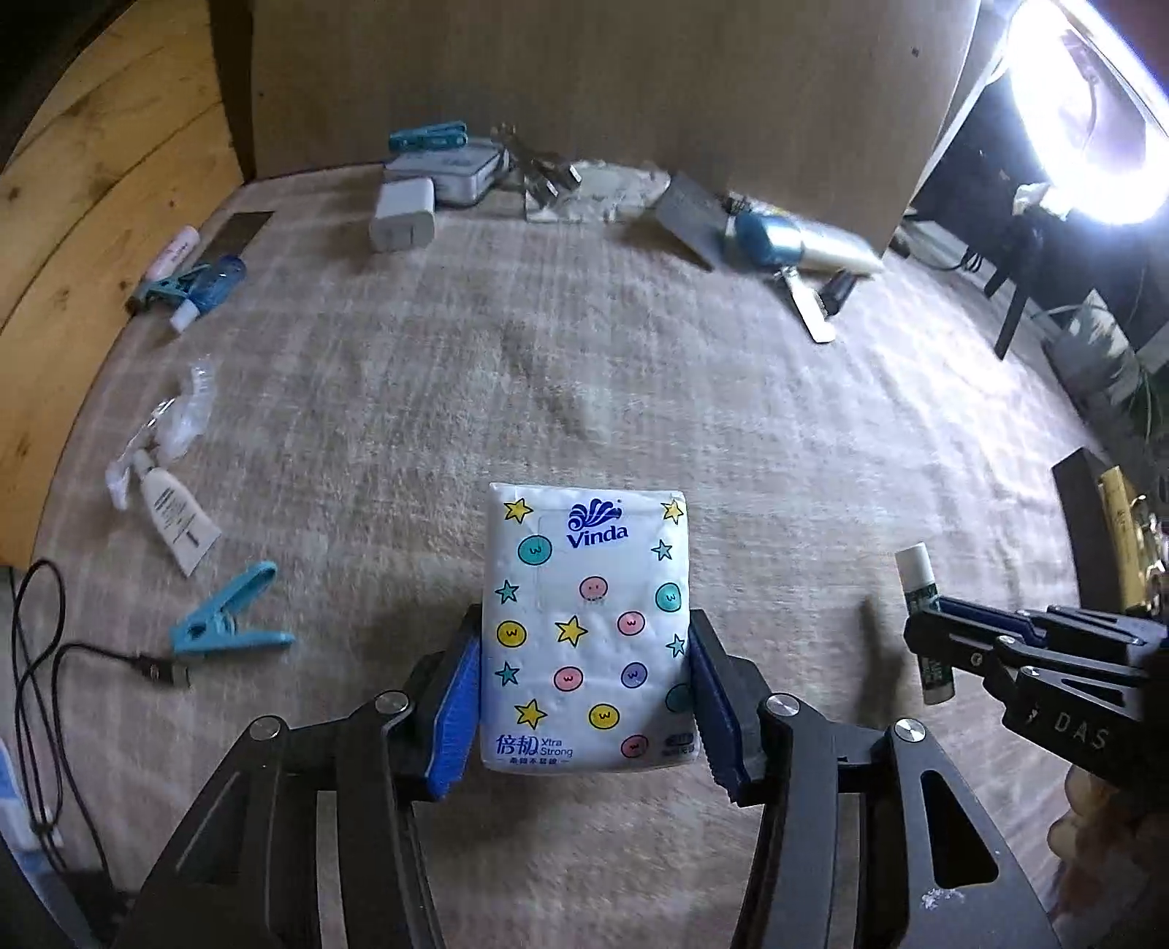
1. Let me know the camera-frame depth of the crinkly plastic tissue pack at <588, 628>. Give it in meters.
Roughly 0.102 meters.
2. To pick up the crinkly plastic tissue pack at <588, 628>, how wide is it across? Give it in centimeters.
Looks like 5.0 centimeters.
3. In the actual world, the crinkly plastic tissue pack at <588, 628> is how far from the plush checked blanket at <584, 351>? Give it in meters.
I'd say 0.129 meters.
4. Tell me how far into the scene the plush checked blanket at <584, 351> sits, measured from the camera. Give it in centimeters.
Around 19.1 centimeters.
